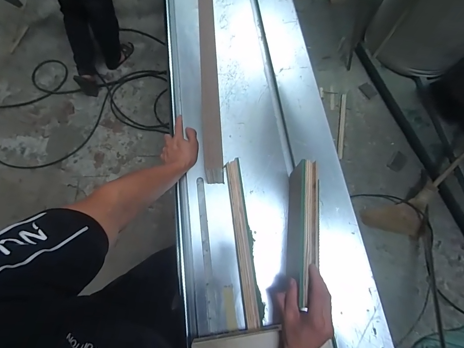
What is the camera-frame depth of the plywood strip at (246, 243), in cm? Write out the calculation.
Edge pixels: (232, 161), (256, 328)
Physical size across the line of sight ≈ 37.7 cm
Size in the image = sqrt((256 - 232)^2 + (328 - 161)^2) = 169 px
Focal length ≈ 260 px
Distance from the camera = focal length * physical size / size in the image = 260 * 37.7 / 169 = 58.0 cm
